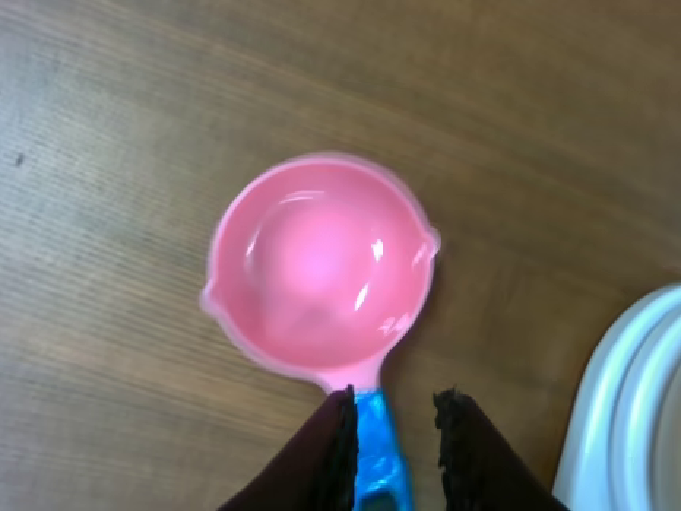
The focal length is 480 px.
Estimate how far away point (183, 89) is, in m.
0.18
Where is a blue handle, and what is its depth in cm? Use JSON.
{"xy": [382, 479], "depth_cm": 17.0}
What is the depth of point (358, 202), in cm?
16.6
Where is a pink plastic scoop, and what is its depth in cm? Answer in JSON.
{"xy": [326, 240], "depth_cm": 17.1}
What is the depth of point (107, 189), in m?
0.17
